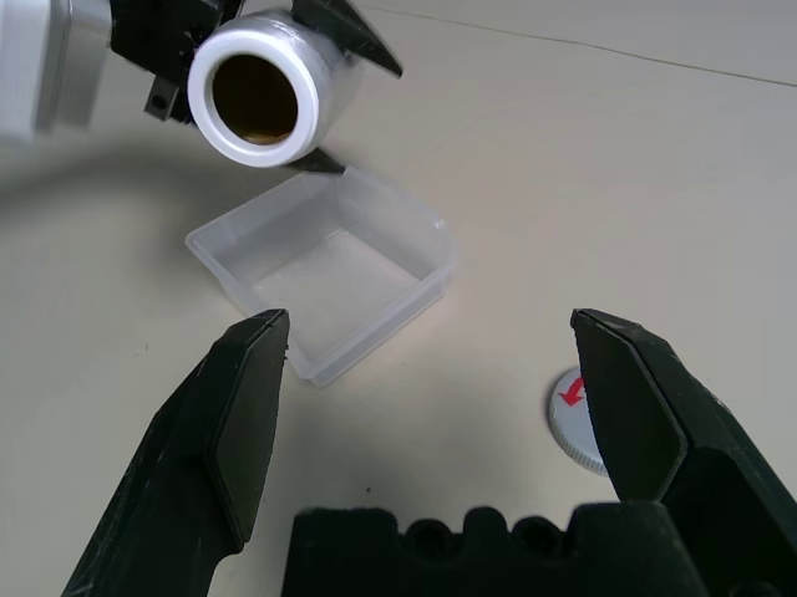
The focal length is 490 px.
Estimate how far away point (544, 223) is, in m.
0.28
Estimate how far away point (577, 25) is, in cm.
44.5
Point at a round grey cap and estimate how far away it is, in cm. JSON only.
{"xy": [574, 423], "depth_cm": 19.3}
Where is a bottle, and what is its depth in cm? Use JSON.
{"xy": [254, 91], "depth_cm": 19.5}
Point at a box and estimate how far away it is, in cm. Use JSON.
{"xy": [331, 268], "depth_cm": 28.6}
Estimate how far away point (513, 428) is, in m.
0.20
